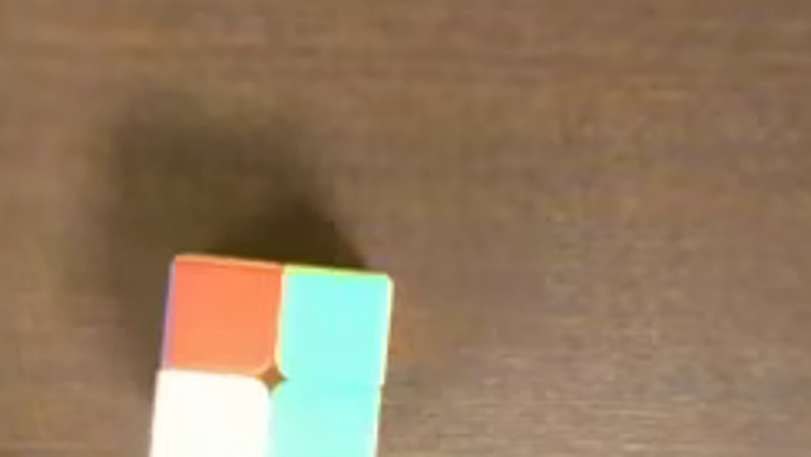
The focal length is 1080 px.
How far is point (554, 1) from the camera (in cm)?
30.1
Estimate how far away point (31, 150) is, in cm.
29.1
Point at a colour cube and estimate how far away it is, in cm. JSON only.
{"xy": [273, 369], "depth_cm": 24.0}
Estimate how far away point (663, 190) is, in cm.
29.9
